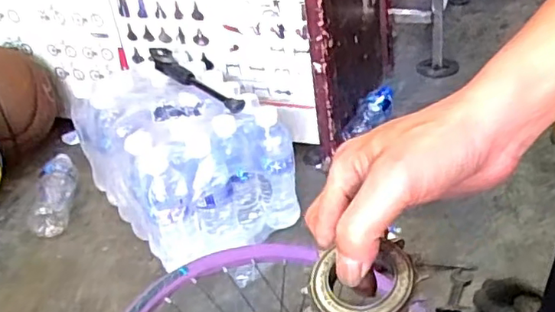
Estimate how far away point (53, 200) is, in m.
1.021
